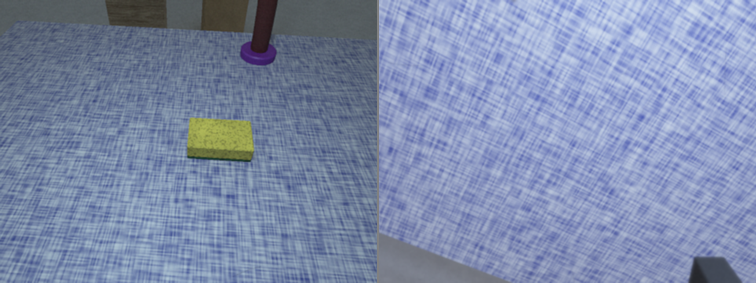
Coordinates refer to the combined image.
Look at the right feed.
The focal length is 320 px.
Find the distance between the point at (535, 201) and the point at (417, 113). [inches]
7.9 in.

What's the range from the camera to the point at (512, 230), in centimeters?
48.8 cm.

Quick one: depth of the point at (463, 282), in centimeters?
135.4 cm.

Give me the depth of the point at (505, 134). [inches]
16.9 in.

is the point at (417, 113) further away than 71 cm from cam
No.

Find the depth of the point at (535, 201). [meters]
0.470 m.

